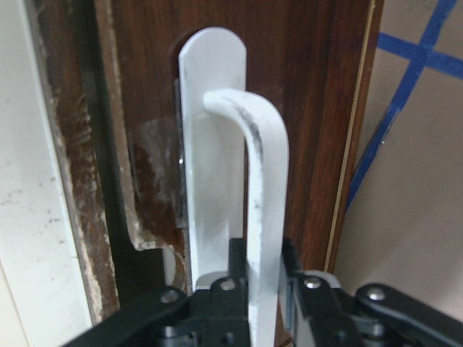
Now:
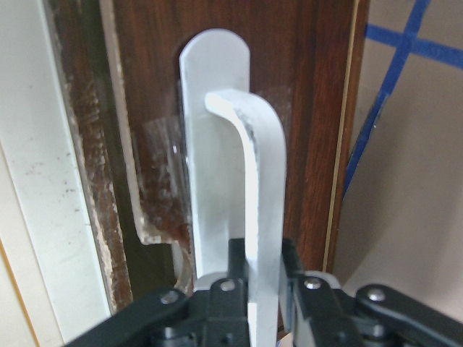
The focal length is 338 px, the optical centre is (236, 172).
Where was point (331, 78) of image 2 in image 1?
[341, 90]
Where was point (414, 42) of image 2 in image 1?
[430, 55]
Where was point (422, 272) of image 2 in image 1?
[428, 294]
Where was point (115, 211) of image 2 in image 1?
[107, 242]
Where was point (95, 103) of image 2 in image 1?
[87, 120]
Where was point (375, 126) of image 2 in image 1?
[383, 141]
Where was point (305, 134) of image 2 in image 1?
[312, 150]
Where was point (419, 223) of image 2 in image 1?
[428, 244]
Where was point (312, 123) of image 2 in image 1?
[319, 138]
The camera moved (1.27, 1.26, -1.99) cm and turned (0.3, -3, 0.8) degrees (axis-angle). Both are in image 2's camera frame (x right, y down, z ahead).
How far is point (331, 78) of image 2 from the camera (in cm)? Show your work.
Match in image 1: (341, 90)
Lens distortion: small
Without the rotation = (341, 90) rotated by (-0.3, 3, -0.8) degrees = (359, 89)
Disparity in x = 359 − 331 = 28 px
Pixels from centre = 359 − 236 = 123 px
Depth = (focal length × move right − pixels from centre × move ahead) / disparity = (338 × 1.27 − 123 × (-1.99)) / 28 = (429.26 − (-244.77)) / 28 = 674.03 / 28 = 24.1 cm
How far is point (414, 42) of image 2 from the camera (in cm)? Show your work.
Match in image 1: (430, 55)
Lens distortion: small
Without the rotation = (430, 55) rotated by (-0.3, 3, -0.8) degrees = (452, 50)
Disparity in x = 452 − 414 = 38 px
Pixels from centre = 452 − 236 = 216 px
Depth = (focal length × move right − pixels from centre × move ahead) / disparity = (338 × 1.27 − 216 × (-1.99)) / 38 = (429.26 − (-429.84)) / 38 = 859.1 / 38 = 22.6 cm
